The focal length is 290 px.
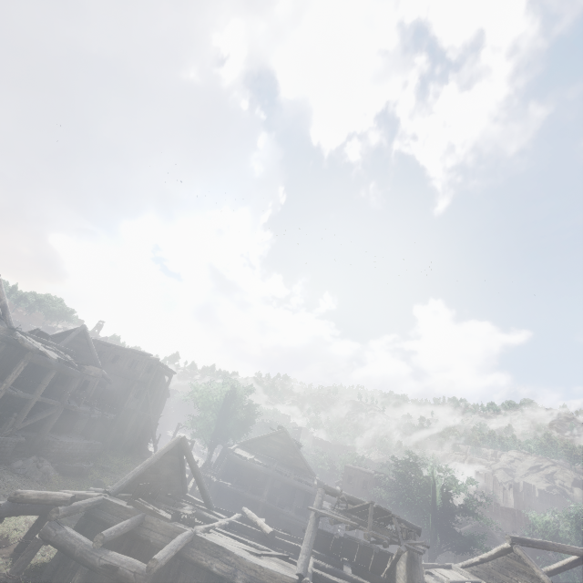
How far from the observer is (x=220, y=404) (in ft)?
137

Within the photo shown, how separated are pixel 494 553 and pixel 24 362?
3050 cm

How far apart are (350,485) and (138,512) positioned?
29643 millimetres

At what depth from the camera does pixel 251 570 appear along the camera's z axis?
11016mm

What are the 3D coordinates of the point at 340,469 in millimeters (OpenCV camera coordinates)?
(12476, 45591, 74625)

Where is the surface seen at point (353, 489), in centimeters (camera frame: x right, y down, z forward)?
(735, 2334, 3434)

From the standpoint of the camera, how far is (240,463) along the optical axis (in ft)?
90.7

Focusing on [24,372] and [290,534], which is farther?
[24,372]

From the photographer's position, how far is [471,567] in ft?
59.1

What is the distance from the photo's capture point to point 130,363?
32.2m

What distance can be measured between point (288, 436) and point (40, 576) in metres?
22.1

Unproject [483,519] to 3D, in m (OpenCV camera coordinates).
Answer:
(18.09, 21.53, 27.50)

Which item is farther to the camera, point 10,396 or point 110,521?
point 10,396

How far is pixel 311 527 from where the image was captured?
1337cm

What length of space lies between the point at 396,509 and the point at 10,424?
33151 millimetres

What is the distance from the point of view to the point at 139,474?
15008mm

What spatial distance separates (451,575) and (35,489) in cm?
2542

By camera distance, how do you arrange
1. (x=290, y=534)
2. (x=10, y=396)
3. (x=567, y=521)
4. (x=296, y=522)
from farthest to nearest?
(x=567, y=521) > (x=296, y=522) > (x=10, y=396) > (x=290, y=534)

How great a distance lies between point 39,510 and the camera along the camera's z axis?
12516 millimetres

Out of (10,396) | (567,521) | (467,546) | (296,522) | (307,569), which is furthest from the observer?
(567,521)

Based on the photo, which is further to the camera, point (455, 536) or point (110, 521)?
point (455, 536)

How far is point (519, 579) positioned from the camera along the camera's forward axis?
50.8 feet

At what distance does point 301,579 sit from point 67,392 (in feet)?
66.7
